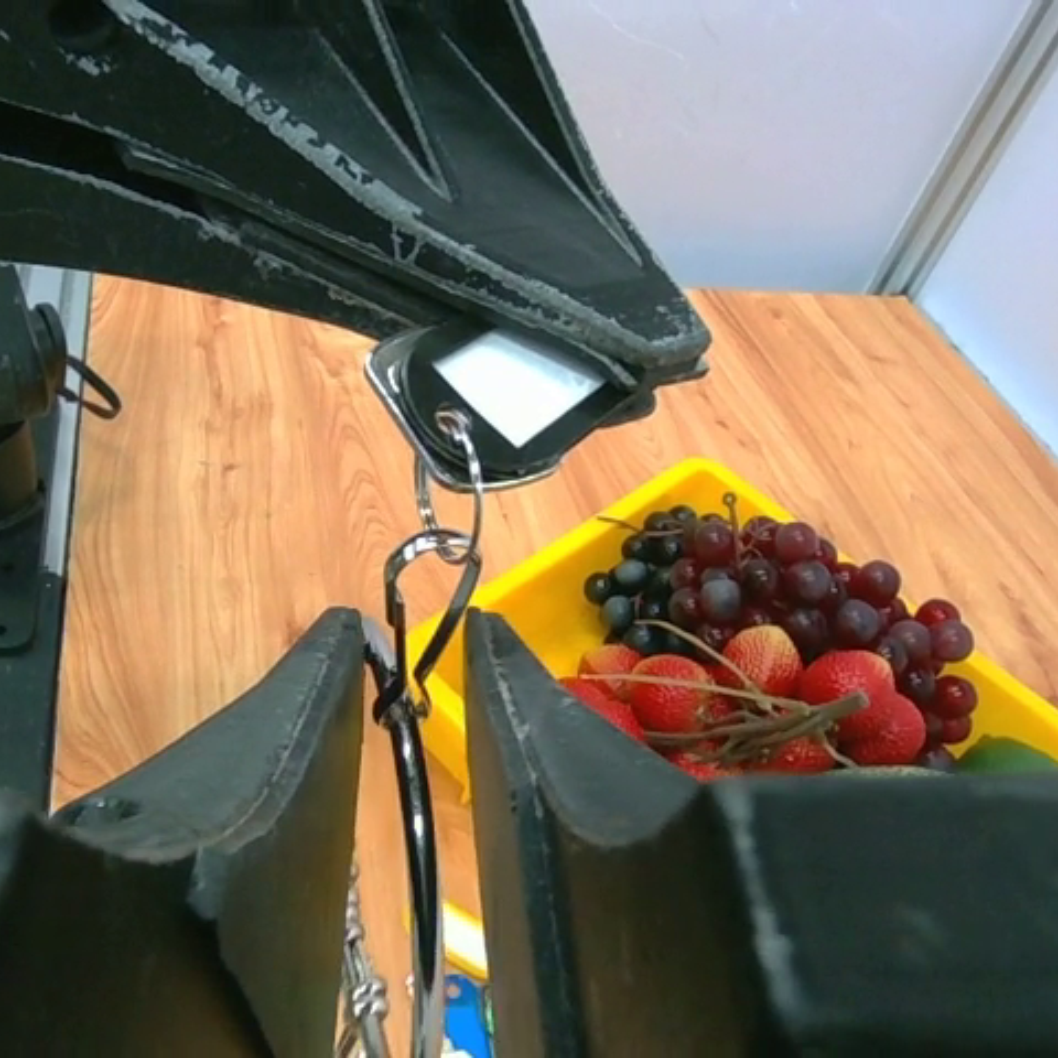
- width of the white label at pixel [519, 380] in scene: 0.6 inches
